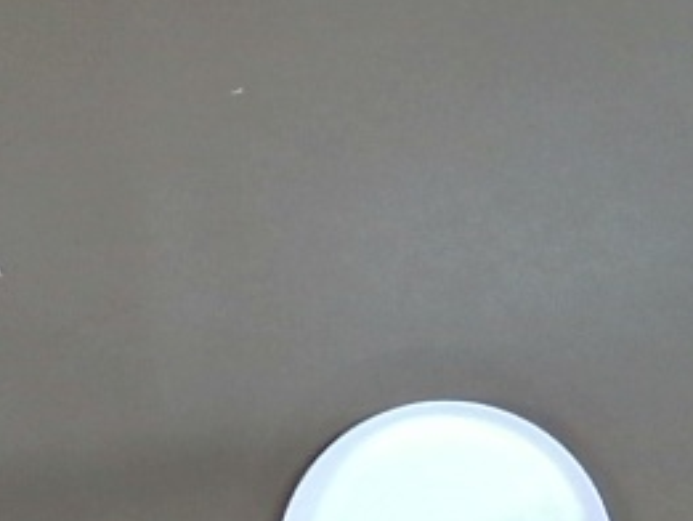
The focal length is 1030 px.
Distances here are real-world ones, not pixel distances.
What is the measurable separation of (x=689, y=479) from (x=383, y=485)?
169mm

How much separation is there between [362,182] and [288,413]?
134 millimetres

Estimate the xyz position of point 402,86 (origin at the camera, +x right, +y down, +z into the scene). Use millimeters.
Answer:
(30, -93, 584)

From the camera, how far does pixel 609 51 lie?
0.586m

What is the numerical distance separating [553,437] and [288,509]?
15.2 centimetres

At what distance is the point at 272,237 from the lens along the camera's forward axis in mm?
576

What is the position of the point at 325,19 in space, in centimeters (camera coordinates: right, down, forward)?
(-1.2, -13.0, 58.6)

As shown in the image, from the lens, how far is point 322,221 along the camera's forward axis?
577 millimetres

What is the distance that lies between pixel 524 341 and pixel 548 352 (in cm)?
1.4

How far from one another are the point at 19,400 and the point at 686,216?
0.384 metres

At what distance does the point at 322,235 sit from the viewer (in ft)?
1.891

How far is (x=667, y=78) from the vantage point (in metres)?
0.585

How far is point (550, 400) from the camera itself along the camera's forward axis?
22.41 inches

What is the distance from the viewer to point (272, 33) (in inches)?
23.05

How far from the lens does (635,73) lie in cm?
58.5

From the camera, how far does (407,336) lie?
1.877 feet

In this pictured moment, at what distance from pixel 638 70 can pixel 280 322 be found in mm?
239

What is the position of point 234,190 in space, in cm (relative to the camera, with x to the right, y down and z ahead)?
(-6.2, -3.8, 57.8)
